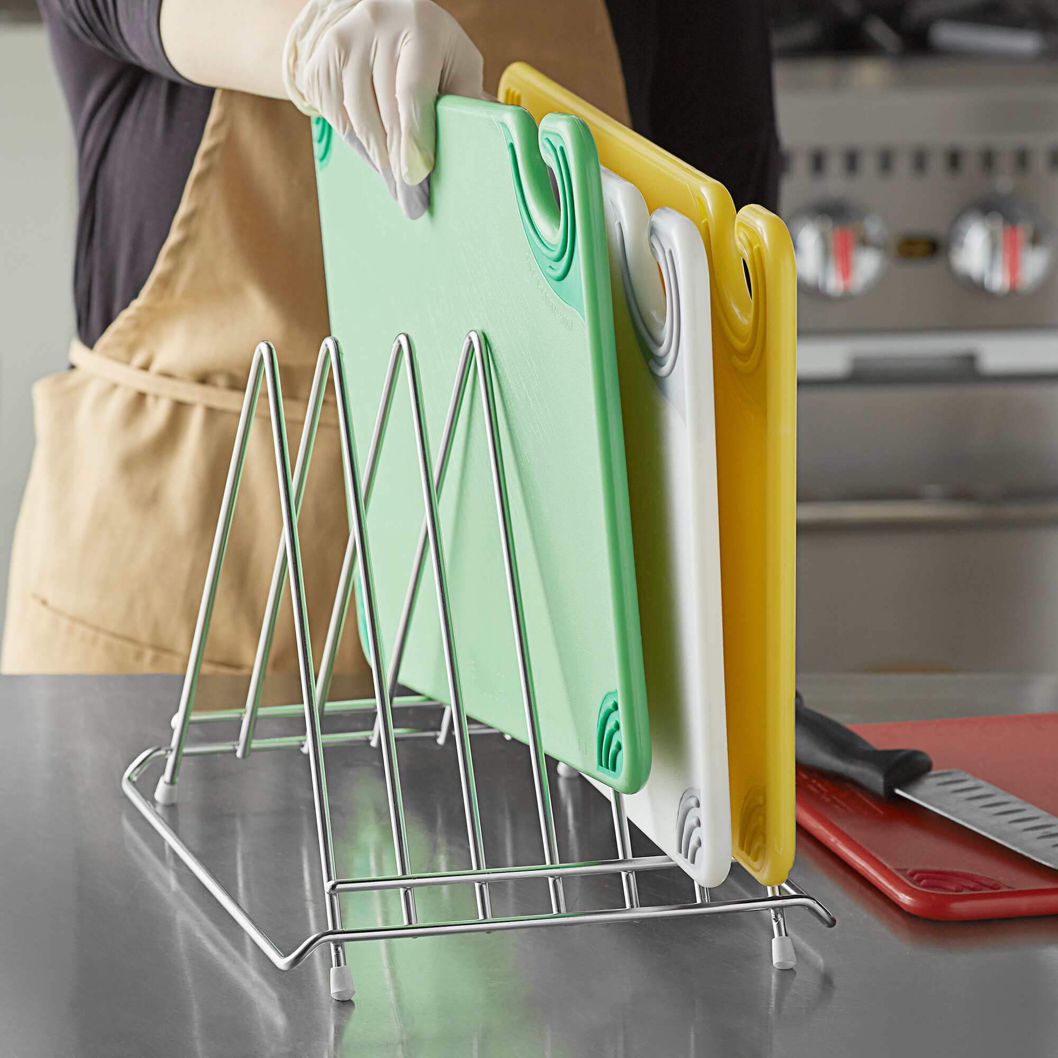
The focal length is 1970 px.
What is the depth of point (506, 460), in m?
0.974
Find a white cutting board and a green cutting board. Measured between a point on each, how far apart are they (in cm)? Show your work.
White cutting board: at (675, 523), depth: about 84.3 cm
Green cutting board: at (540, 424), depth: about 91.9 cm
Gap in the image plane: about 7.4 cm
Depth gap = 91.9 - 84.3 = 7.6 cm
Straight-line distance = sqrt(gap in the image plane^2 + depth gap^2) = sqrt(7.4^2 + 7.6^2) = 10.6 cm
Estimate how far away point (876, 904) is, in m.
0.974
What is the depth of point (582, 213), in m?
0.832
